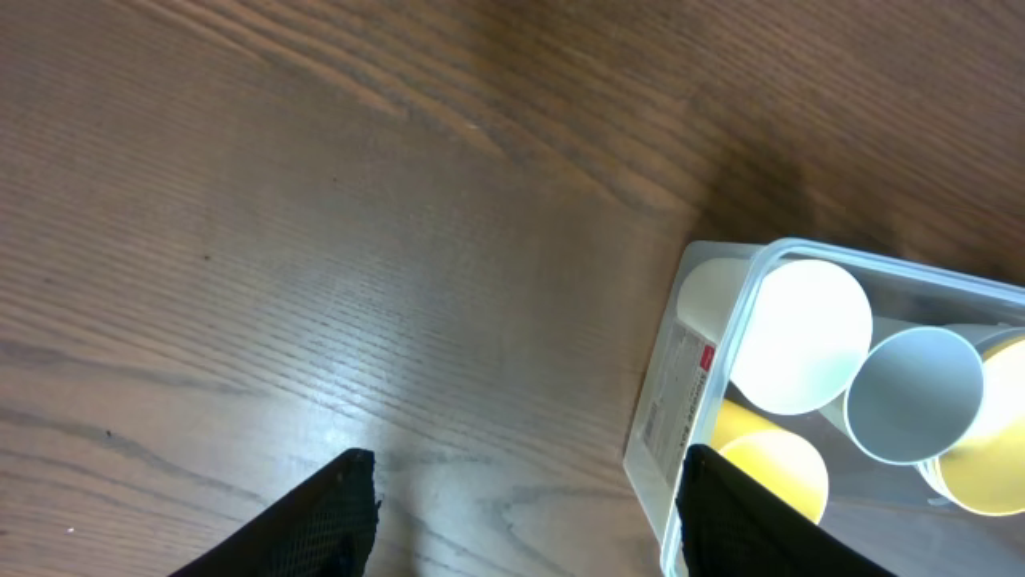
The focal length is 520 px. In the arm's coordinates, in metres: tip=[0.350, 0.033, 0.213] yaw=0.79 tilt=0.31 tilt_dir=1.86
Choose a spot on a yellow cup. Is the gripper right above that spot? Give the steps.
Yellow cup: pixel (771, 454)
Spot straight below the gripper: (457, 278)
Error right in the picture ≈ 0.158 m
Error up in the picture ≈ -0.083 m
Picture right, in the arm's axes = (cos(yaw), sin(yaw)) = (cos(0.79), sin(0.79)) = (0.704, 0.710)
Picture up, in the arm's axes = (-sin(yaw), cos(yaw)) = (-0.710, 0.704)
Move = error right × picture right + error up × picture up = 0.158 × (0.704, 0.710) + (-0.083) × (-0.710, 0.704) = (0.170, 0.054) m
New position = tip + move = (0.350, 0.033) + (0.170, 0.054) = (0.520, 0.087) m
Length of the move = √(0.170² + 0.054²) = 0.178 m
Lined up (within 0.02 m)? 0.178 ≥ 0.02, so no
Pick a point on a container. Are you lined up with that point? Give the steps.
Container: pixel (891, 518)
Spot straight below the gripper: (457, 278)
Error right in the picture ≈ 0.329 m
Error up in the picture ≈ -0.193 m
Picture right, in the arm's axes = (cos(yaw), sin(yaw)) = (cos(0.79), sin(0.79)) = (0.704, 0.710)
Picture up, in the arm's axes = (-sin(yaw), cos(yaw)) = (-0.710, 0.704)
Move = error right × picture right + error up × picture up = 0.329 × (0.704, 0.710) + (-0.193) × (-0.710, 0.704) = (0.369, 0.098) m
New position = tip + move = (0.350, 0.033) + (0.369, 0.098) = (0.719, 0.131) m
Length of the move = √(0.369² + 0.098²) = 0.382 m
Lined up (within 0.02 m)? 0.382 ≥ 0.02, so no
